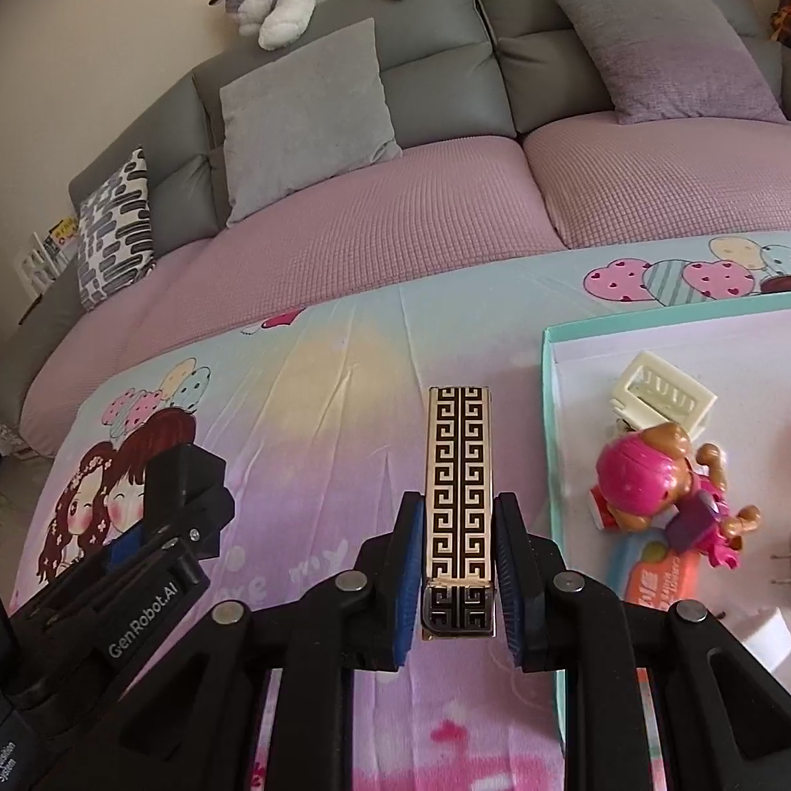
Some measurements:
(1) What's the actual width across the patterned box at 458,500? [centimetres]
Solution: 1.9 centimetres
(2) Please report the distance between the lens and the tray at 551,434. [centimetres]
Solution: 20.2 centimetres
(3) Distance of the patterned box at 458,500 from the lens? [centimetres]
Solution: 11.3 centimetres
